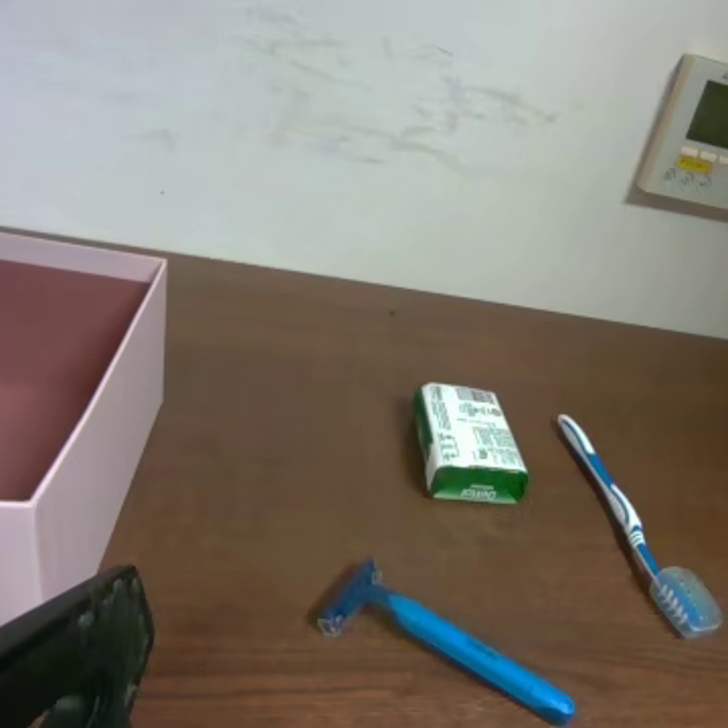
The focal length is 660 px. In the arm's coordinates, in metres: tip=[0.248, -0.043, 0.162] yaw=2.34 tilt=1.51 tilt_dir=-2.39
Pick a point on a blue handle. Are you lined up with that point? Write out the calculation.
Blue handle: at (472, 660)
Where the gripper would land if lowered vertically: below the image
Gap right in the image ≈ 0.045 m
Gap up in the image ≈ 0.121 m
Image right, in the arm's axes = (cos(yaw), sin(yaw)) = (cos(2.34), sin(2.34)) = (-0.696, 0.718)
Image up, in the arm's axes = (-sin(yaw), cos(yaw)) = (-0.718, -0.696)
Move = gap right × image right + gap up × image up = 0.045 × (-0.696, 0.718) + 0.121 × (-0.718, -0.696) = (-0.118, -0.052) m
New position = tip + move = (0.248, -0.043) + (-0.118, -0.052) = (0.130, -0.095) m
Distance to move = √((-0.118)² + (-0.052)²) = 0.129 m
Lined up (within 0.02 m)? 0.129 ≥ 0.02, so no
